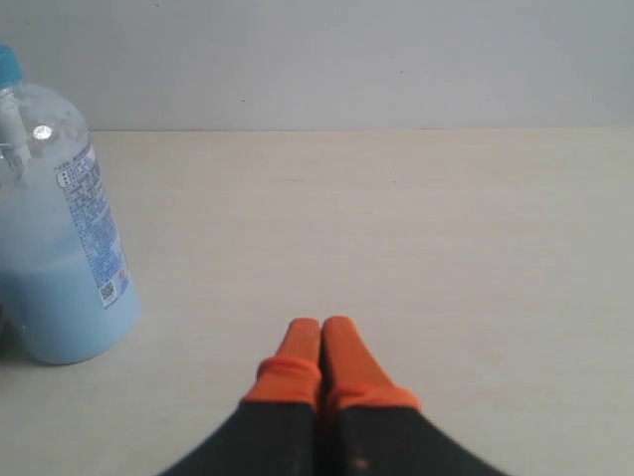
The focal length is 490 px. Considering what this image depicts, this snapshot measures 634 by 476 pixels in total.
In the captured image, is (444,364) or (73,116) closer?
(73,116)

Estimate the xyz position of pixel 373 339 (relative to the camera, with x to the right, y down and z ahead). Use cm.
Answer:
(4.4, 7.8, 38.5)

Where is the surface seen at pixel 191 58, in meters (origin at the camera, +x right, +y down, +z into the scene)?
(-0.162, -0.232, 0.628)

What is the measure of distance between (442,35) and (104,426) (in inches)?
21.62

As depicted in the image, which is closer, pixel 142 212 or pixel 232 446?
pixel 232 446

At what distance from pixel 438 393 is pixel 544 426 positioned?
68mm

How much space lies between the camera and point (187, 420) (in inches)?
13.05

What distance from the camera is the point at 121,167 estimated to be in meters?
0.61

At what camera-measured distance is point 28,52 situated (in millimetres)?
627

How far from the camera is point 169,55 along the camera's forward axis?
626mm

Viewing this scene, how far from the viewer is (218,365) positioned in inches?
14.43

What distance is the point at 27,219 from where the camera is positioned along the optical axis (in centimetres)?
29.2

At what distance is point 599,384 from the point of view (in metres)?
0.35

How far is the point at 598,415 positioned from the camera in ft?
1.09

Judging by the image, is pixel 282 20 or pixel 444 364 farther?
pixel 282 20

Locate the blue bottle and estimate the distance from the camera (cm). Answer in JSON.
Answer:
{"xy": [58, 248], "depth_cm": 31.2}

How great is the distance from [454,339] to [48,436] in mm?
290

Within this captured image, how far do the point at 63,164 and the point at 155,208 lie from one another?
24.3cm
